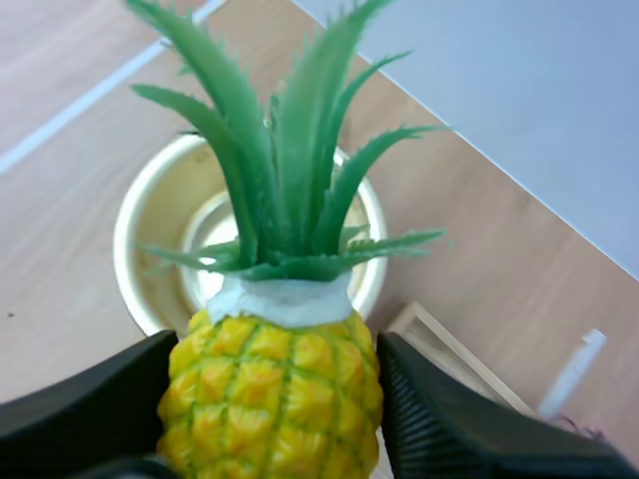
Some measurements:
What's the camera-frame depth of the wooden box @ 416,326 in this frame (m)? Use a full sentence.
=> By my estimate, the wooden box @ 416,326 is 0.288 m from the camera.
